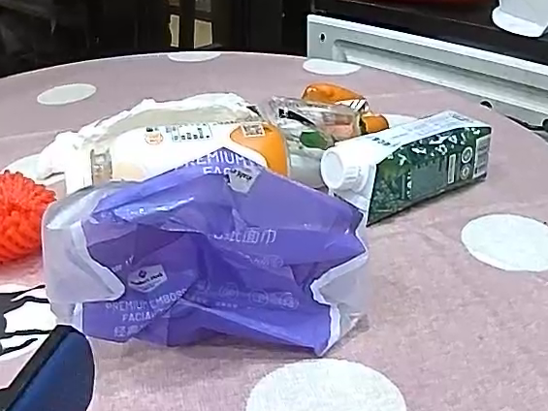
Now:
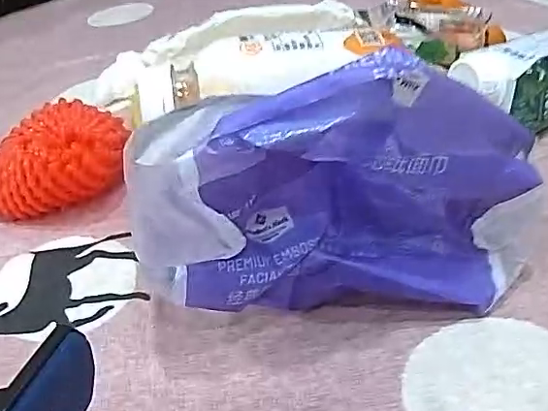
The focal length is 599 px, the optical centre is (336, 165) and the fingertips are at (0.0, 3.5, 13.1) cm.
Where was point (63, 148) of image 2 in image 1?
[5, 215]
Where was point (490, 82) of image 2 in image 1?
[354, 168]
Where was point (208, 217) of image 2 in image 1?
[96, 269]
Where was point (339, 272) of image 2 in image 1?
[201, 317]
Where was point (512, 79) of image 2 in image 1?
[373, 164]
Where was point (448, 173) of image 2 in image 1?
[277, 243]
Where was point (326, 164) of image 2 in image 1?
[191, 234]
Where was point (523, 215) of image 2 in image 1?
[353, 279]
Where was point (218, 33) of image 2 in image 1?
[131, 124]
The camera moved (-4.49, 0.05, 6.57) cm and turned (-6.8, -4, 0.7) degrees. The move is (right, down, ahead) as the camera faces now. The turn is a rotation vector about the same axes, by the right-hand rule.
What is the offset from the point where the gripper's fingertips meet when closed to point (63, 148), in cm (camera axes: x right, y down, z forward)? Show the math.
Same point in image 1: (5, 215)
Lens distortion: too large to triangulate
Depth ≈ 28.5 cm
Right of the camera ≈ -14.1 cm
Down from the camera ≈ -0.9 cm
Offset = (right, down, depth) - fingertips = (-14.1, -0.9, 28.5) - (0.0, 3.5, 13.1) = (-14.1, -4.4, 15.4) cm
If I closed now, would that point be between the fingertips? no
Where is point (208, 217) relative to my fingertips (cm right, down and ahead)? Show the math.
Same point in image 1: (96, 269)
Lens distortion: too large to triangulate
Depth ≈ 17.6 cm
Right of the camera = (x - centre x) · depth / focal length = (208 - 336) · 17.6 / 599 = -3.8 cm
Down from the camera = (y - centre y) · depth / focal length = (217 - 165) · 17.6 / 599 = 1.5 cm
Offset = (right, down, depth) - fingertips = (-3.8, 1.5, 17.6) - (0.0, 3.5, 13.1) = (-3.8, -2.0, 4.5) cm
If I closed now, would that point be between the fingertips? no
